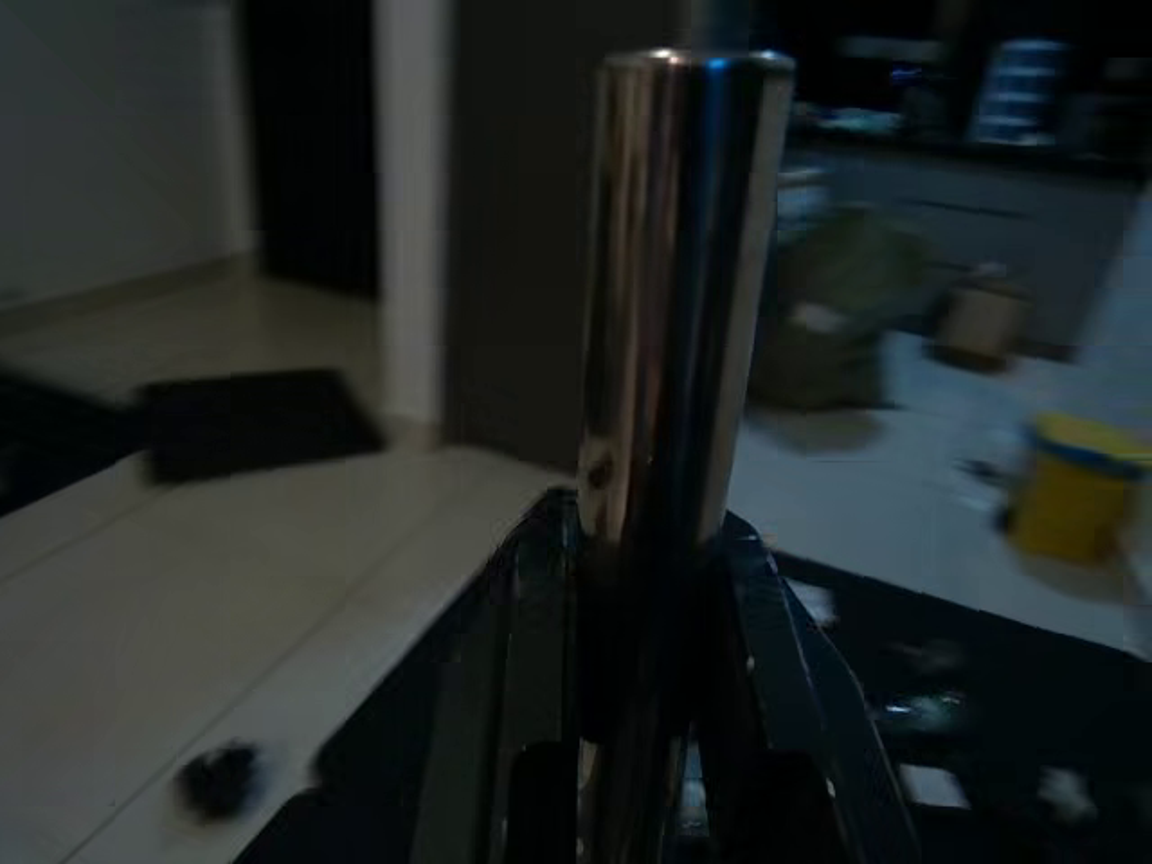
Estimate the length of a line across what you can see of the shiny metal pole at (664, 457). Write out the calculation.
Real span ~ 1.6 cm
Edges: (579, 452), (732, 461)
Apparent span = sqrt((732 - 579)**2 + (461 - 452)**2) = 153 px
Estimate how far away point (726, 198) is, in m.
0.065
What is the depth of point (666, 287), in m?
0.067
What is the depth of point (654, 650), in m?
0.081
